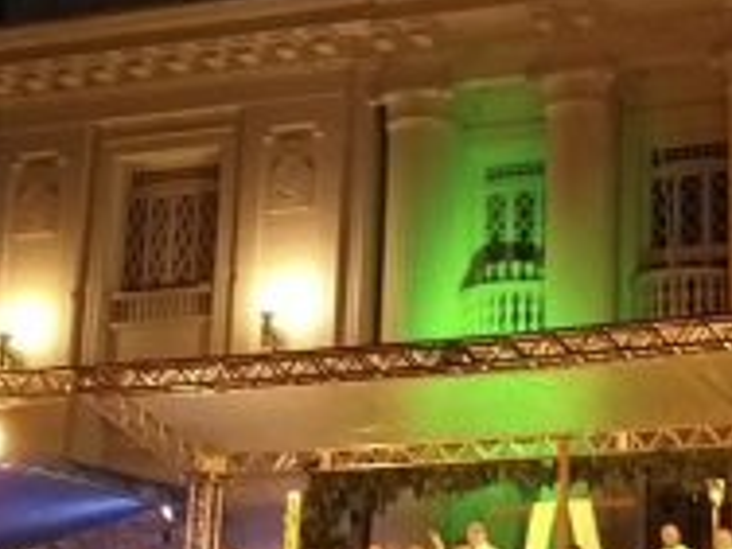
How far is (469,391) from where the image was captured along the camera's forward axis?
20.4 metres

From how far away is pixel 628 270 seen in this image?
22.5m

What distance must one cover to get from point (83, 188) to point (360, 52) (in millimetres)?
3892

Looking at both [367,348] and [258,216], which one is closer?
[367,348]

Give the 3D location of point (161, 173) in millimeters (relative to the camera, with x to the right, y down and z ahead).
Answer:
(-2545, -1280, 25699)

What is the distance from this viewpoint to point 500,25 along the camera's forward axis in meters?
23.5

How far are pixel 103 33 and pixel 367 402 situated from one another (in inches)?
272

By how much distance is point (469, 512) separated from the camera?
881 inches

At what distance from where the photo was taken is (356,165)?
78.3 feet

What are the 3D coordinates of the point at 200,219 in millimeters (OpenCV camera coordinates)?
(-2030, -680, 25275)

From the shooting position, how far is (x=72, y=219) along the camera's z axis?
82.7 ft

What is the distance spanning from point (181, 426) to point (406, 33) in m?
5.42

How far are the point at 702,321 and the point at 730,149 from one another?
427 centimetres

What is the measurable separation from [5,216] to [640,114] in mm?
8159

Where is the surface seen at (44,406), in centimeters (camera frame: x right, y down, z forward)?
(-368, 153, 2381)

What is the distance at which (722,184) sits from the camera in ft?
74.2

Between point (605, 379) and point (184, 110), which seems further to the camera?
point (184, 110)

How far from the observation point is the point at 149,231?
25499 mm

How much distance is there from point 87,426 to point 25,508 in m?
1.18

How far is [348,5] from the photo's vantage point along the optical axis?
24.0m
